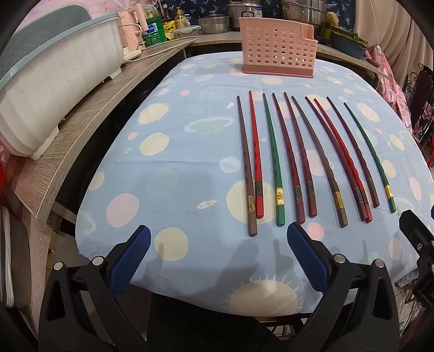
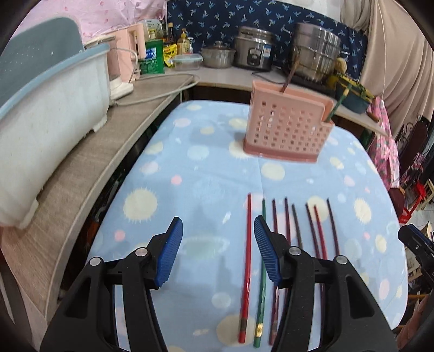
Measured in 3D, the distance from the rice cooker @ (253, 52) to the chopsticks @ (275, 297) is 972 mm.
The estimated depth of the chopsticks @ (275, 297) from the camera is 172 mm.
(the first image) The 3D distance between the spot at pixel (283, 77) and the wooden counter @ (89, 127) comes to 404 mm.
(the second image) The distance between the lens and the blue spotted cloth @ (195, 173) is 312 mm.
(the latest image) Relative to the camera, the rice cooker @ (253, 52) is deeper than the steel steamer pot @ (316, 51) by 158 mm.
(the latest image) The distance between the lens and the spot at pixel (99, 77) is 221 mm.
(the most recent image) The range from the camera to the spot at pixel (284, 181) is 309 mm.
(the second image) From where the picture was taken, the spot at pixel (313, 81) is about 673 mm away.
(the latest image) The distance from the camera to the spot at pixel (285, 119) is 282 mm.
